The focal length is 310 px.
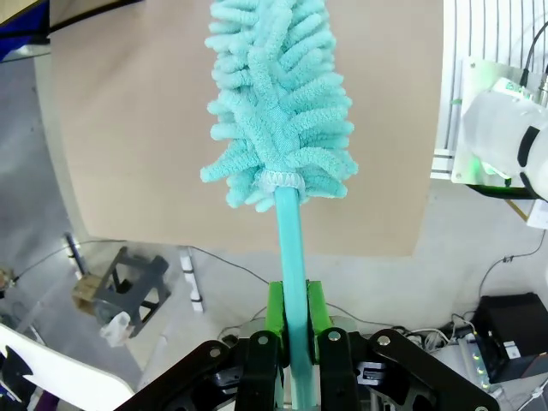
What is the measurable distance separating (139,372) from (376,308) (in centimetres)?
227.8

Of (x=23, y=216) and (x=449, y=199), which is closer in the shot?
(x=449, y=199)

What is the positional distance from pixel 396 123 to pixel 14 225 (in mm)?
2602

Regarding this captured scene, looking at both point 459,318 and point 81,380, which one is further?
point 459,318

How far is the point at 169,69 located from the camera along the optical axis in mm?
379

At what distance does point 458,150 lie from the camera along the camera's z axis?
19.56 inches

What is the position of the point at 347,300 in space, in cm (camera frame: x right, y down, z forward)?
(39.0, 49.9, 164.0)

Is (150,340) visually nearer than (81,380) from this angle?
No

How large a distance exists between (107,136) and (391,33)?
1.439 feet

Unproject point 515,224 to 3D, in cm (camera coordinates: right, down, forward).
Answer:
(123.8, 7.3, 127.1)

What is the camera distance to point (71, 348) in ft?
7.81

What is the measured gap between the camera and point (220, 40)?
0.386 ft

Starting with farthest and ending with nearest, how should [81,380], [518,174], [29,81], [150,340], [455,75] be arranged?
[150,340], [29,81], [81,380], [455,75], [518,174]

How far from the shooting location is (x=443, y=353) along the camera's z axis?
5.023 feet

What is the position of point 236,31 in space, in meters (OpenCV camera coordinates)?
(-0.017, -0.078, 0.119)

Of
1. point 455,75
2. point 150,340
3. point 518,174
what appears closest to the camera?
point 518,174

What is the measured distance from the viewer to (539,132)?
29.0 cm

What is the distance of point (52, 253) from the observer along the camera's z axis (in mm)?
1871

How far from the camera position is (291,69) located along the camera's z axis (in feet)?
0.38

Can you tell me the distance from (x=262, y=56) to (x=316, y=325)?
0.346ft

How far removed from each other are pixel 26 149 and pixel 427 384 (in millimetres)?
2207

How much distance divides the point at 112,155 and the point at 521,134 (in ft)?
2.03

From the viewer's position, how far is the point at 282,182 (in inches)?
4.47
